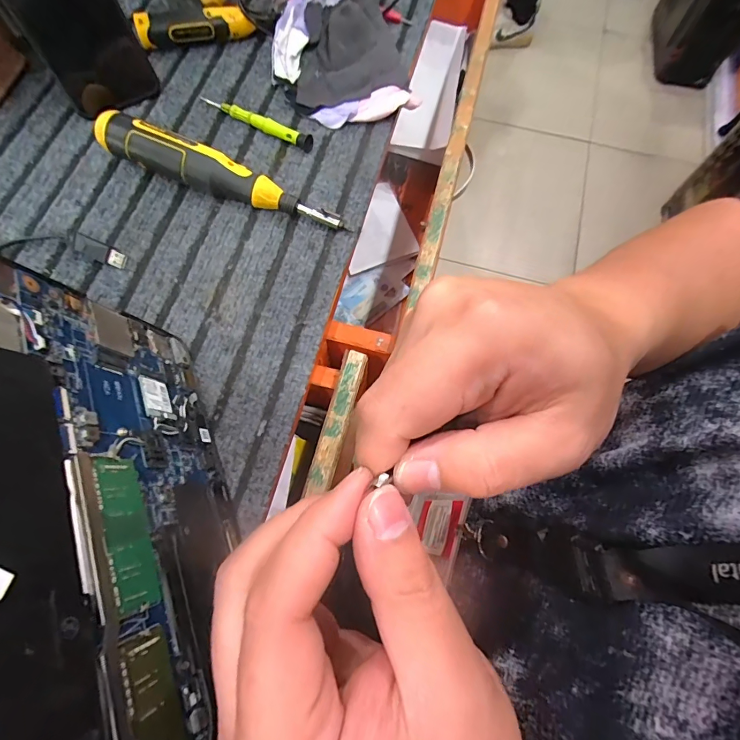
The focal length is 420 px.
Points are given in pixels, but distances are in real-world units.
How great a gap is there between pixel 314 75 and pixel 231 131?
101 millimetres

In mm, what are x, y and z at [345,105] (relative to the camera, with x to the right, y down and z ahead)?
(-24, -256, 403)

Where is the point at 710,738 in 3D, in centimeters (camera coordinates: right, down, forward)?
(13.5, 14.6, 16.5)

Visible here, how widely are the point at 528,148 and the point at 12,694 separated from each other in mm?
1721

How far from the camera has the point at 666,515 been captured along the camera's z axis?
8.54 inches

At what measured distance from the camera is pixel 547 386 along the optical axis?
5.56 inches

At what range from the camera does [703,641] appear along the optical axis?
19.2 cm

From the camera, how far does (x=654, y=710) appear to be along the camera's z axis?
186mm

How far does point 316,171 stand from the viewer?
0.392 meters

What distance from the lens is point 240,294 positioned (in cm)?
34.0

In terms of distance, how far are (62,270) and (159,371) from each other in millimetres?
165

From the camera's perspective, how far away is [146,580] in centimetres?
19.2

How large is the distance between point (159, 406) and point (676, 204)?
1.651 m

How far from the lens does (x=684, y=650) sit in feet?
0.642

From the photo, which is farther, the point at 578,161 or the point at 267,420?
the point at 578,161

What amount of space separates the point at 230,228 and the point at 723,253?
14.18 inches

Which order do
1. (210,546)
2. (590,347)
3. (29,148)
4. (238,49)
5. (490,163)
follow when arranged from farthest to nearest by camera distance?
(490,163)
(238,49)
(29,148)
(210,546)
(590,347)

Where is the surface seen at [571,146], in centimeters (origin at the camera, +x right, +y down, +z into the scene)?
(69.5, -76.9, 143.7)

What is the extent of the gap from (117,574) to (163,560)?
3.0cm

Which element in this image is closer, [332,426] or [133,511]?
[133,511]

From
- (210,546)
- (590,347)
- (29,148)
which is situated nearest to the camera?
(590,347)

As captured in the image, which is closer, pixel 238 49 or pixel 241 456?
pixel 241 456

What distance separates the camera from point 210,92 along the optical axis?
1.384 ft
